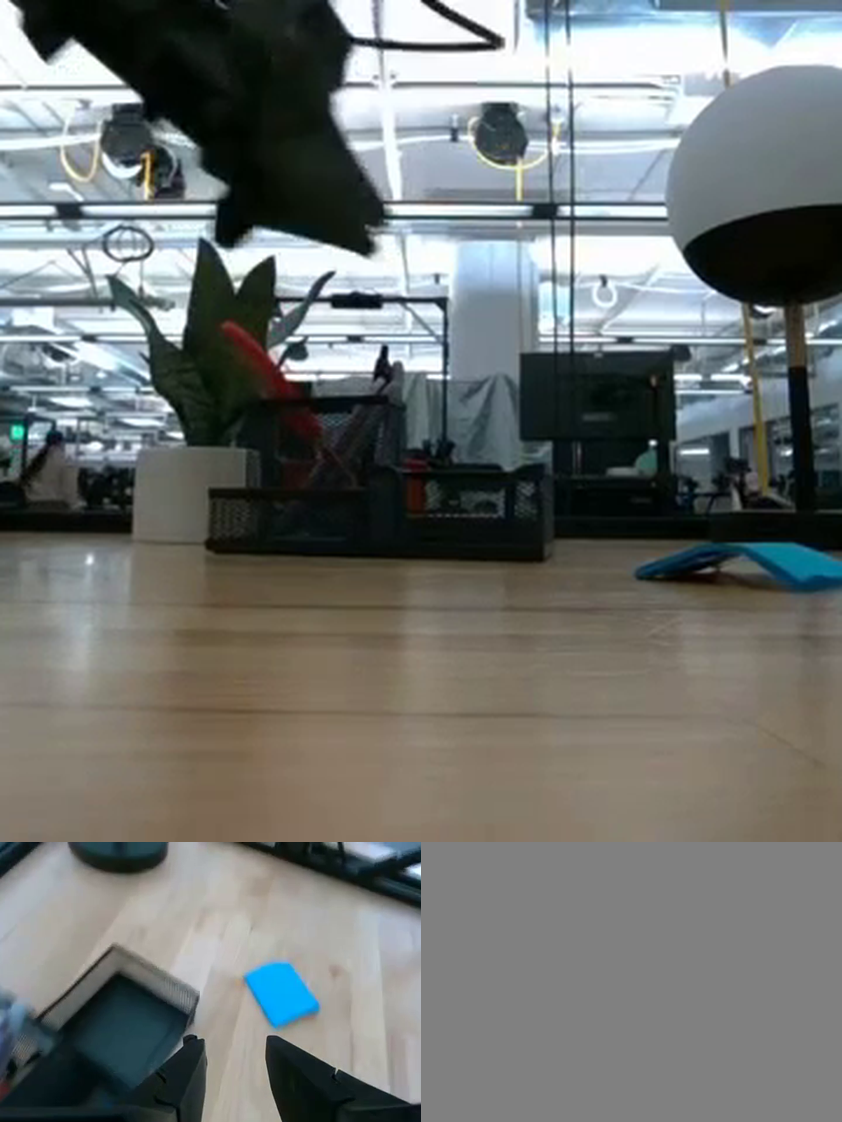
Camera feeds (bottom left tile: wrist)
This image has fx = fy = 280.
Query: Relative to the gripper, how far over to the left or right is the organizer at x=118, y=1023? Round it. Spell it out.
Result: left by eleven centimetres
Query: What is the projected distance from the fingertips to the notepad at x=280, y=993 along the approach direction? Round it. Spell it out.
Result: twenty-two centimetres
Query: I need the approach-axis distance from the fingertips to the organizer at x=118, y=1023. Round it. Spell it out.
Result: sixteen centimetres
